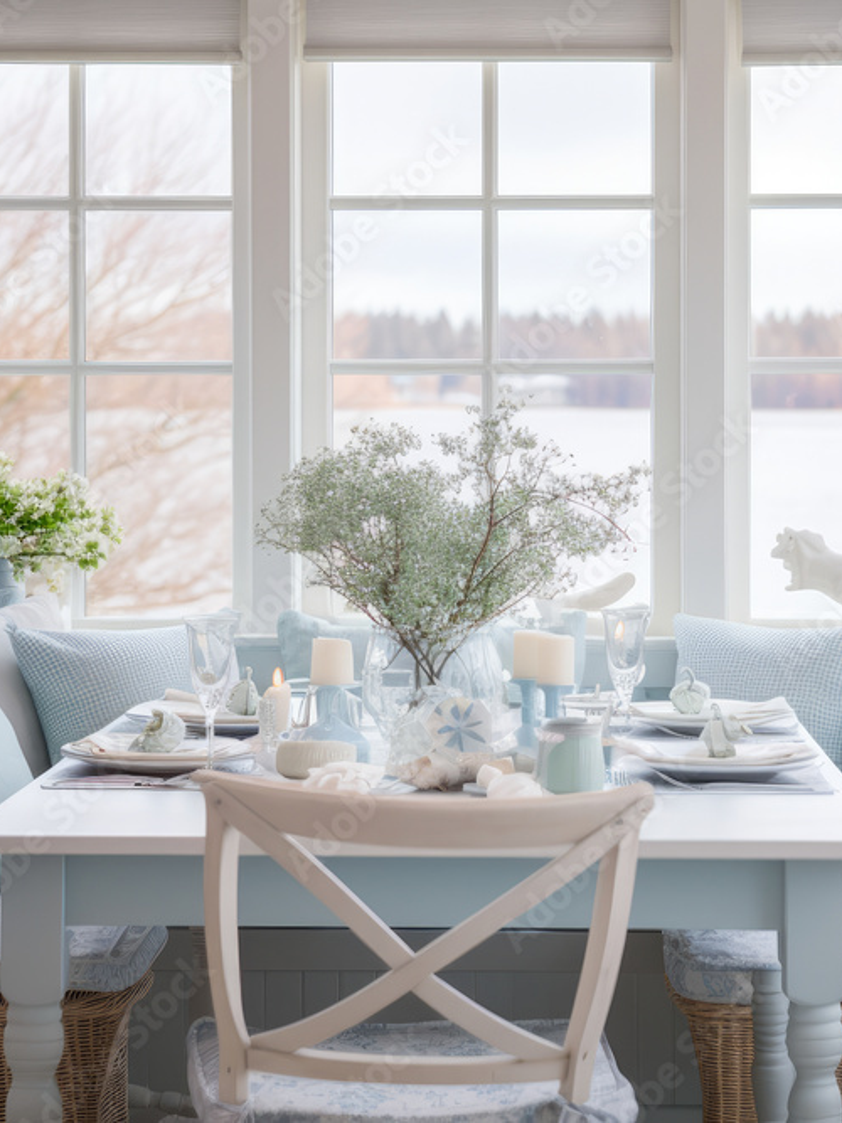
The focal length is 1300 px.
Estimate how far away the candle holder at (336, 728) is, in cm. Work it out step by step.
Opposite edges: (317, 686), (367, 762)
True size: about 13.2 cm
Size in pixels = sqrt((367 - 317)^2 + (762 - 686)^2) = 91 px
Distance from the camera = focal length * true size / size in pixels = 1300 * 13.2 / 91 = 188.6 cm
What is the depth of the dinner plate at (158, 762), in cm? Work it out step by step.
Opposite edges: (61, 750), (253, 758)
True size: about 27.3 cm
Size in pixels = sqrt((253 - 61)^2 + (758 - 750)^2) = 192 px
Distance from the camera = focal length * true size / size in pixels = 1300 * 27.3 / 192 = 184.8 cm
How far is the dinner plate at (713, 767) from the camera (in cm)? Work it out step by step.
Opposite edges: (615, 749), (819, 750)
True size: about 28.5 cm
Size in pixels = sqrt((819 - 615)^2 + (750 - 749)^2) = 204 px
Distance from the camera = focal length * true size / size in pixels = 1300 * 28.5 / 204 = 181.6 cm
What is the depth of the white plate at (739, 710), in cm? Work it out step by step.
Opposite edges: (633, 719), (795, 713)
True size: about 27.1 cm
Size in pixels = sqrt((795 - 633)^2 + (719 - 713)^2) = 162 px
Distance from the camera = focal length * true size / size in pixels = 1300 * 27.1 / 162 = 217.5 cm
